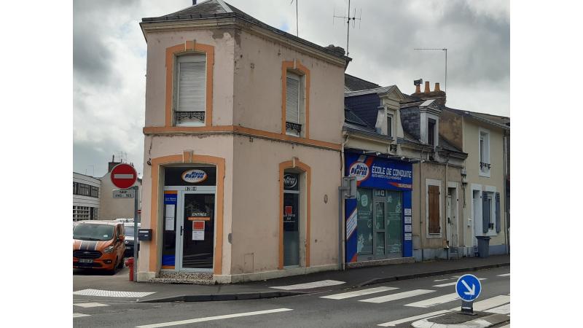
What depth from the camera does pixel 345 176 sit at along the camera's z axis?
61.1 ft

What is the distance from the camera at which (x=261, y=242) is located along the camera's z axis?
15.2 meters

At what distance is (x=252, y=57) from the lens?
1522 centimetres

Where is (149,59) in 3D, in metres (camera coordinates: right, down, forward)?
(-3.65, -2.68, 15.15)

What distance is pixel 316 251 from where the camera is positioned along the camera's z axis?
672 inches

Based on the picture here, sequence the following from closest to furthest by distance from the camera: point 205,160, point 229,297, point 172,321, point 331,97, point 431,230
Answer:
1. point 172,321
2. point 229,297
3. point 205,160
4. point 331,97
5. point 431,230

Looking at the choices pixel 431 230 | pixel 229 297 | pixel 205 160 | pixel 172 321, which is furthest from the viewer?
pixel 431 230

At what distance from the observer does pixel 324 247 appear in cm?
1744

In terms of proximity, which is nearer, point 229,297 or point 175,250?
point 229,297

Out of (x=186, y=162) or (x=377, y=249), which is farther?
(x=377, y=249)

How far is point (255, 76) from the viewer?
15305 millimetres

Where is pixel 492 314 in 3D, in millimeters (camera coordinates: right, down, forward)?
(3401, 2540, 9969)

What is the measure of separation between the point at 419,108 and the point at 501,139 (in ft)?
25.7

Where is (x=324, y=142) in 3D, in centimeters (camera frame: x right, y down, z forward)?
(99, -64, 1762)

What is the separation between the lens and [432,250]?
23109 millimetres

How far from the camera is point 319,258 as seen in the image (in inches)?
677

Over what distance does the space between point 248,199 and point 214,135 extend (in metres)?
1.79

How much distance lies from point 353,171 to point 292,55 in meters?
4.56

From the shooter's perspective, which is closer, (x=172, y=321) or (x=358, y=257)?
(x=172, y=321)

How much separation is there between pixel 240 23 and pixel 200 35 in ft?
3.47

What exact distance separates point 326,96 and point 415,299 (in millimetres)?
7466

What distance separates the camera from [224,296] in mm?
12328

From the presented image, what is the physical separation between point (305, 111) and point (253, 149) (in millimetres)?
2496
